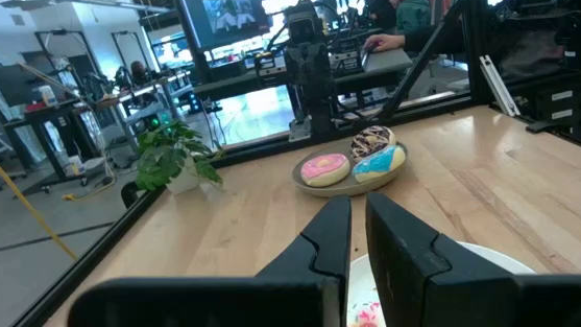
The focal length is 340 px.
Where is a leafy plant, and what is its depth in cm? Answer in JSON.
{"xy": [170, 143], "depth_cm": 64.3}
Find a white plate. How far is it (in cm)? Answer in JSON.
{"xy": [365, 312], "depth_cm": 29.2}
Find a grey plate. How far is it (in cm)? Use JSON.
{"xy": [346, 187], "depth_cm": 48.5}
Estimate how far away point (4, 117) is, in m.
3.356
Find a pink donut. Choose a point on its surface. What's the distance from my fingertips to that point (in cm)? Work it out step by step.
Where the fingertips would meet: pixel (354, 202), depth ≈ 11.0 cm
Pink donut: pixel (325, 169), depth ≈ 52.6 cm
Ahead = object depth − fingertip depth = 52.6 − 11.0 = 41.6 cm
Right of the fingertips ≈ -0.5 cm
Down from the fingertips ≈ 2.3 cm
Total distance = √(ahead² + right² + down²) = √(41.6² + (-0.5)² + 2.3²) = 41.7 cm
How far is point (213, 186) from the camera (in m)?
0.672
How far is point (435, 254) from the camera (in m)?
0.064
